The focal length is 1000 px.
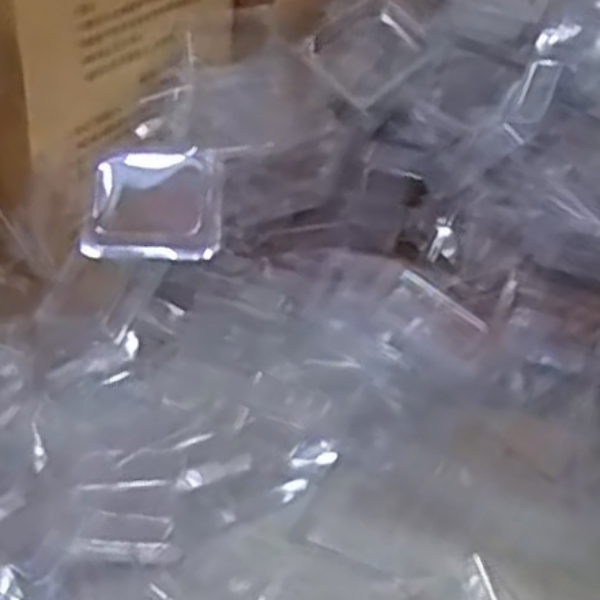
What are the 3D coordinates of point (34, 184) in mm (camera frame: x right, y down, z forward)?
(-174, -76, 640)

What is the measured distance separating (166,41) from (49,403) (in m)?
0.301

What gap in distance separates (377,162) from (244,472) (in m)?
0.298

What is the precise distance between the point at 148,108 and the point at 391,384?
273 millimetres

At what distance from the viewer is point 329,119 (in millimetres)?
756

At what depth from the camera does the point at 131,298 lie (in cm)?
63.9

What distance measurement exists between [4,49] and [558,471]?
426mm

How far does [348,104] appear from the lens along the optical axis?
2.482 ft

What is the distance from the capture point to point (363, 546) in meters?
0.565

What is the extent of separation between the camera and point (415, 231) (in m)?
0.799

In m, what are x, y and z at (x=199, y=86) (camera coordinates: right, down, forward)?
(-0.075, -0.158, 0.734)

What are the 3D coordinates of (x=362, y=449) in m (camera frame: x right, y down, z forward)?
(0.037, 0.091, 0.622)

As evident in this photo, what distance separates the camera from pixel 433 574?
0.552 meters

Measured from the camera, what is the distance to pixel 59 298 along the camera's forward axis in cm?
65.4

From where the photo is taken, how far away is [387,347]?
67.2 cm

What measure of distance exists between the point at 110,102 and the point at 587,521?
41.8 cm

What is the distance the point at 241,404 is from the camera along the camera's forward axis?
614 millimetres
